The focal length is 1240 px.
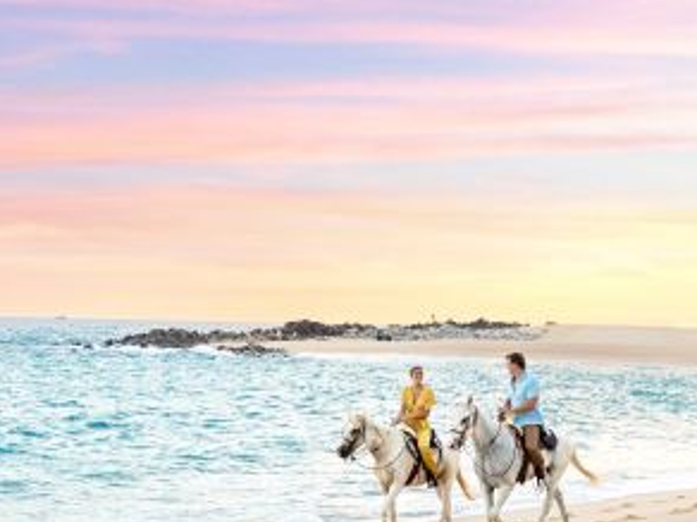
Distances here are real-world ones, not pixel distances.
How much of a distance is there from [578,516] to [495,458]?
2.60 metres

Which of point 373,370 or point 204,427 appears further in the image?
point 373,370

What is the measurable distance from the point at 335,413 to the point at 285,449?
11204mm

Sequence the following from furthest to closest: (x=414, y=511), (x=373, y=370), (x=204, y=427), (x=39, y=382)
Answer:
(x=373, y=370) > (x=39, y=382) > (x=204, y=427) > (x=414, y=511)

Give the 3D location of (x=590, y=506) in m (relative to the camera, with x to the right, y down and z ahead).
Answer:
(3.86, 3.93, 19.73)

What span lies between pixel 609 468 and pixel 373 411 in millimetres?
17970

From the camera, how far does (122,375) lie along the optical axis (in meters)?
65.0

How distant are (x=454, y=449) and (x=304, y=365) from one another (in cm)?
6098

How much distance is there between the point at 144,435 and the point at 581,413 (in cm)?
1533

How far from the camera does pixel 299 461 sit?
27.3 meters

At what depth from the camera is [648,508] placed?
18303mm

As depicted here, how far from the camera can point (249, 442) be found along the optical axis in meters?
30.4

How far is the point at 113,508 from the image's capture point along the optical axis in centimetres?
1996

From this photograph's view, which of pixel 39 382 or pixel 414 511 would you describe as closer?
pixel 414 511

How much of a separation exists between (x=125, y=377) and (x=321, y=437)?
3255cm

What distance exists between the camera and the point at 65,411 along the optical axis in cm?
3954

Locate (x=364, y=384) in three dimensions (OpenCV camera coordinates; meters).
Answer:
(0.71, 5.77, 57.30)

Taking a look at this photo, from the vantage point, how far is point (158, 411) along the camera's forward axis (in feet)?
131

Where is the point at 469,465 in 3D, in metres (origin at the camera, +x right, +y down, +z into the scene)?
(2.73, 4.67, 28.02)

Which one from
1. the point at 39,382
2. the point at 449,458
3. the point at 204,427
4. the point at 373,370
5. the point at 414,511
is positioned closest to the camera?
the point at 449,458

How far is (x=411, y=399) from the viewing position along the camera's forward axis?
1759 cm

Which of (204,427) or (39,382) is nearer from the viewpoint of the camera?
(204,427)

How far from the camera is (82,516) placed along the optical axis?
1920 cm
